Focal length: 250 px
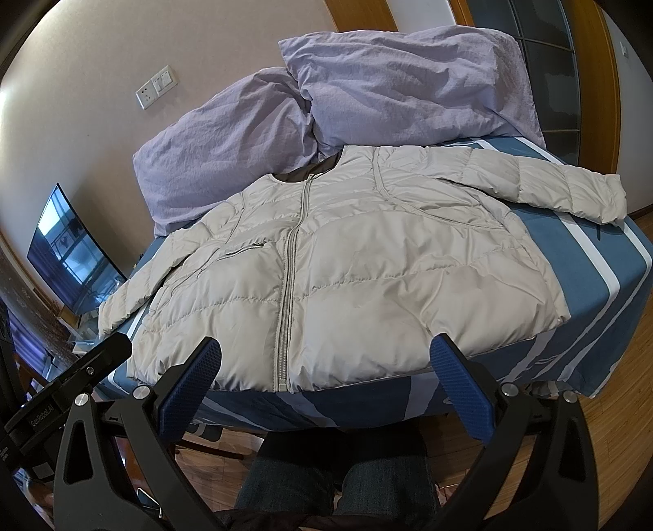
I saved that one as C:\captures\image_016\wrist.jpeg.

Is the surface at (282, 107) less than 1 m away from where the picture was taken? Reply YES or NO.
YES
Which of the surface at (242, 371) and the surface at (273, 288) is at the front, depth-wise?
surface at (242, 371)
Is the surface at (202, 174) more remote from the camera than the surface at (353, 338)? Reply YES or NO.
YES
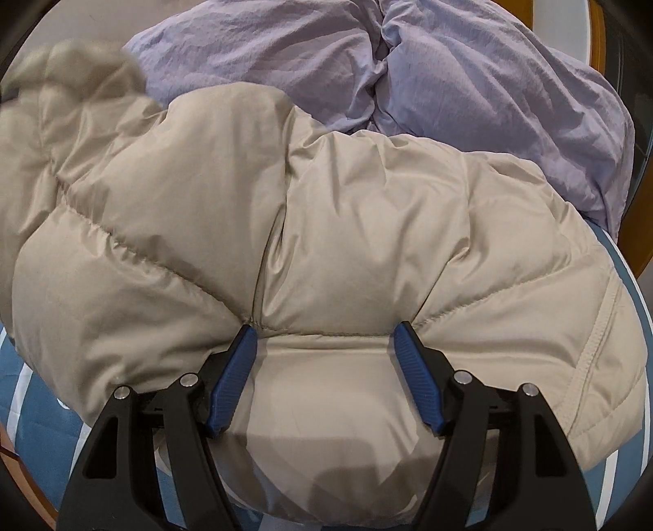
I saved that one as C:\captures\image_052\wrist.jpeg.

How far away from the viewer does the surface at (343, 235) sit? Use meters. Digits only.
0.110
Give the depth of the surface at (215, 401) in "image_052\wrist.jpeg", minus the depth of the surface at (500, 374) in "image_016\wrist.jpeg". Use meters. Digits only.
-0.122
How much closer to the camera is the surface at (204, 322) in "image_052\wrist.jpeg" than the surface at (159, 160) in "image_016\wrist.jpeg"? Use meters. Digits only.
0.517
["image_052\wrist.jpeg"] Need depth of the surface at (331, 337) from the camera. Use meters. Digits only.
0.122
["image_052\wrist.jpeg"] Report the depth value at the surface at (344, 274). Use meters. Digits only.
0.109
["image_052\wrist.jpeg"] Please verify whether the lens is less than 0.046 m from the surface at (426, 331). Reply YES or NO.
NO
